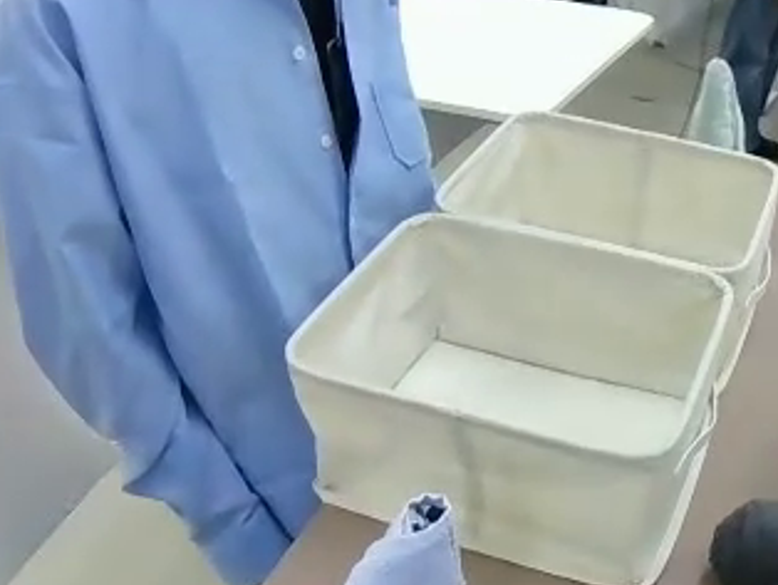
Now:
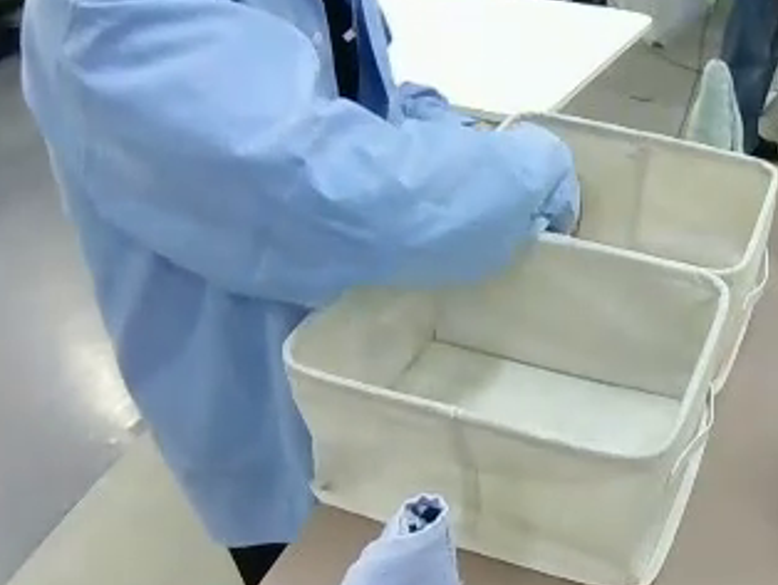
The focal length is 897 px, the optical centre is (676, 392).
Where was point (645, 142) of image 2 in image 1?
[648, 142]
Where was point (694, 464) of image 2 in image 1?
[697, 464]
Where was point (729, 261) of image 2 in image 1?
[731, 260]
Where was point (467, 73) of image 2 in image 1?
[468, 72]
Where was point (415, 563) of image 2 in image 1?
[418, 563]
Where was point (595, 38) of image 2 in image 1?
[597, 37]
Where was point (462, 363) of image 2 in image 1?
[465, 362]
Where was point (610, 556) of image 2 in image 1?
[614, 556]
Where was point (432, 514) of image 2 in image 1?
[436, 513]
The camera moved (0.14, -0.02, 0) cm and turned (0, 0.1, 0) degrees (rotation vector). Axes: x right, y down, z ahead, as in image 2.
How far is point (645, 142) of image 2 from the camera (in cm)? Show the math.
Match in image 1: (648, 142)
Lens distortion: small
Without the rotation = (648, 142) rotated by (0, -0.1, 0) degrees = (646, 142)
Parallax in x = 646 - 645 = 1 px, too small to triangulate
Depth ~ 87.9 cm
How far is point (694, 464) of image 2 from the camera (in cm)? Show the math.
Match in image 1: (697, 464)
Lens distortion: small
Without the rotation = (697, 464) rotated by (0, -0.1, 0) degrees = (695, 464)
Parallax in x = 695 - 694 = 1 px, too small to triangulate
Depth ~ 72.0 cm
